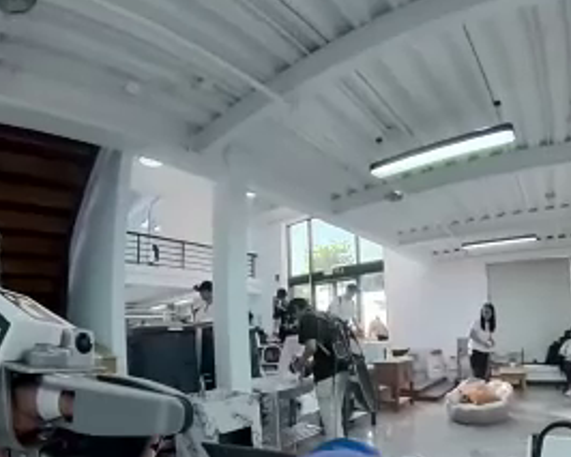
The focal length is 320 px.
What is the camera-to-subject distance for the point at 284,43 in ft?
6.746

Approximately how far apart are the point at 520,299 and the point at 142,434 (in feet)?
21.600

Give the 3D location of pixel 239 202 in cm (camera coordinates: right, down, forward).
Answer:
(-41.9, -23.9, 306.3)

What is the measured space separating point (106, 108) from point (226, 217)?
1.272 m

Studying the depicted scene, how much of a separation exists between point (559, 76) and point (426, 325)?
480.7 cm

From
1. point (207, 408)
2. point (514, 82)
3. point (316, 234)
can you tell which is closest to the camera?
point (207, 408)

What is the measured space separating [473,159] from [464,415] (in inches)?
118.19

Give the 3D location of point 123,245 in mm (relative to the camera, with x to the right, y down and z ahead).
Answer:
(-1224, 82, 2420)

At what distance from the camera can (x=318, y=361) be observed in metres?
2.453

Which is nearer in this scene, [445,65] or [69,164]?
[445,65]

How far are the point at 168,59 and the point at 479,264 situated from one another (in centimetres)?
550.7

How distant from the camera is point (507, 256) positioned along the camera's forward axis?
205.59 inches

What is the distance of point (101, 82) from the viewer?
88.32 inches

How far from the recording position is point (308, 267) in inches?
259.50

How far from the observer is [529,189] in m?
3.529

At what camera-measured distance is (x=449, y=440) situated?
260.3 cm

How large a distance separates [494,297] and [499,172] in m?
3.478

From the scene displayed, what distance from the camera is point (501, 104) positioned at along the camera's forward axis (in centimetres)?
229.1

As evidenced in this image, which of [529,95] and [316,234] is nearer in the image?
[529,95]

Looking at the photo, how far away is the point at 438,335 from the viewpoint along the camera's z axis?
17.613ft

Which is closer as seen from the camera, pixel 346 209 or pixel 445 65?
pixel 445 65

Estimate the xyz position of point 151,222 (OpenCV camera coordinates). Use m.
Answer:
(-3.577, -0.279, 8.769)

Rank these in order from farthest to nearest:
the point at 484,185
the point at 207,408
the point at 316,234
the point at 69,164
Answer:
1. the point at 316,234
2. the point at 484,185
3. the point at 69,164
4. the point at 207,408
